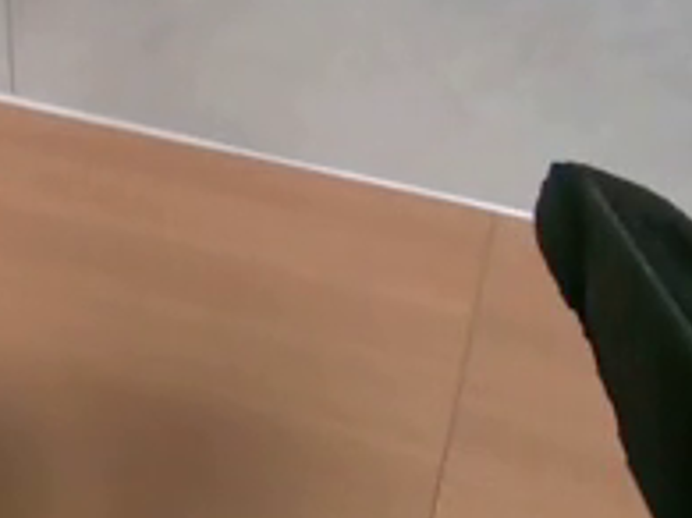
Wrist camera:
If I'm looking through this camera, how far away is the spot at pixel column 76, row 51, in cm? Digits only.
72.1
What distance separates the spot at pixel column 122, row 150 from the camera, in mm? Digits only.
728
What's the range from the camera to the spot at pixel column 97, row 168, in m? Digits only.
0.717
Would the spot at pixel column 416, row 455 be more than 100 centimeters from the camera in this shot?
no
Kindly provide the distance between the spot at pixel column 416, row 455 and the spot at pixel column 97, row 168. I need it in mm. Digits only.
274
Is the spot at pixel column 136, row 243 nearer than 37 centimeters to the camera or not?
no
